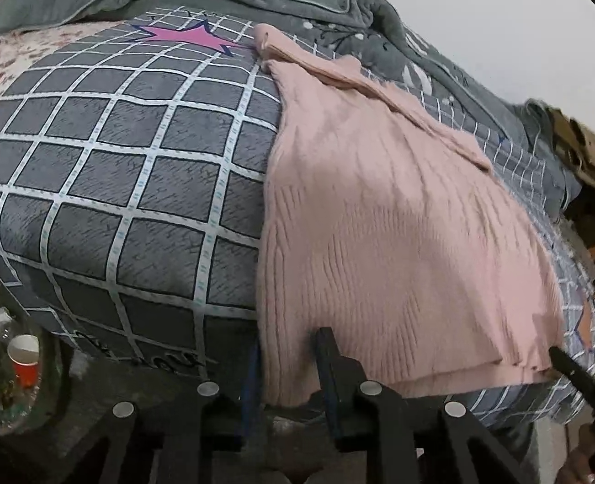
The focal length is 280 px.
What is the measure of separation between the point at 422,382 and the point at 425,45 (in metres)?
0.827

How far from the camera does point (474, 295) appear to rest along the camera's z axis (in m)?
0.151

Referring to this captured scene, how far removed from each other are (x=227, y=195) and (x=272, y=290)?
56 millimetres

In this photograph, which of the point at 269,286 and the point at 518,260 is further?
the point at 518,260

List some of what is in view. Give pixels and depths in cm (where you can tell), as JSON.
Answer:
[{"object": "red cup", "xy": [25, 360]}, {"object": "pink knit sweater", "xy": [384, 230], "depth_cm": 14.8}, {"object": "grey checked bed cover", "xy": [109, 165], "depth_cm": 12.1}]

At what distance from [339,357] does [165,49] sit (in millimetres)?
280

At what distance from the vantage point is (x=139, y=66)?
0.158 m

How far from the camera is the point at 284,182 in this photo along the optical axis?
13.9 cm

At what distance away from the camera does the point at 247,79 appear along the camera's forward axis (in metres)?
0.193

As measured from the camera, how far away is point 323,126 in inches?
7.01

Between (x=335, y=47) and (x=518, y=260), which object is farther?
(x=335, y=47)

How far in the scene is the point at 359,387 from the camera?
0.073m

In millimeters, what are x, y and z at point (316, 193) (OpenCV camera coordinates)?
(9, -24, 140)

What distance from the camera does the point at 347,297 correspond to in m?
0.122

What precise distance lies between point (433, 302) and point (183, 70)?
0.230 metres

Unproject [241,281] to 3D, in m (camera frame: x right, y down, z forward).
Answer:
(-0.025, 0.017, 0.122)

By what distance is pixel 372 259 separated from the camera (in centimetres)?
13.6

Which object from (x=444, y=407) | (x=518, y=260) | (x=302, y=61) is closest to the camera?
(x=444, y=407)
